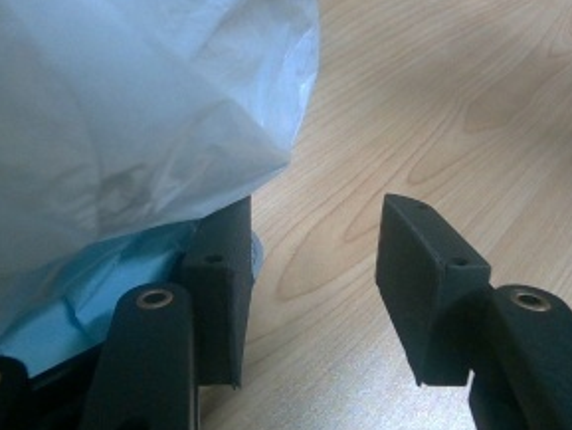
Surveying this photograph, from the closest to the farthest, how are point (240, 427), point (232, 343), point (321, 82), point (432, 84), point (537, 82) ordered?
1. point (232, 343)
2. point (240, 427)
3. point (321, 82)
4. point (432, 84)
5. point (537, 82)

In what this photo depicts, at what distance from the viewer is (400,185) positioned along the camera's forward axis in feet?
0.667

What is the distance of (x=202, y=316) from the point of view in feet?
0.248

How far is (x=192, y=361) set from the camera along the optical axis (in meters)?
0.058

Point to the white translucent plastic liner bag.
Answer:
(44, 107)

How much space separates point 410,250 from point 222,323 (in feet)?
0.136

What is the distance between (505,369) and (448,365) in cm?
1.8

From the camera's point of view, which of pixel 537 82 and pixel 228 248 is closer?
pixel 228 248

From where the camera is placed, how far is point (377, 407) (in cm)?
14.5

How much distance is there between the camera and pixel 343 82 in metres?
0.236

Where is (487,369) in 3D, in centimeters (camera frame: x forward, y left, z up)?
(7.3, -3.4, -2.6)

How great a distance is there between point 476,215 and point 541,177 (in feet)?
0.182

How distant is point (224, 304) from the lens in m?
0.075

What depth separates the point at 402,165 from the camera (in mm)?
211

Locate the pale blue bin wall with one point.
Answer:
[84, 298]

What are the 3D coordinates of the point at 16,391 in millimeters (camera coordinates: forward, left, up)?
(53, 34, -22)

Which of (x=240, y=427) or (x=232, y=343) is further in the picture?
(x=240, y=427)

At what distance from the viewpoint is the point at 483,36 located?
29.6 centimetres

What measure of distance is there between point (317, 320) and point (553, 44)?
0.287 meters
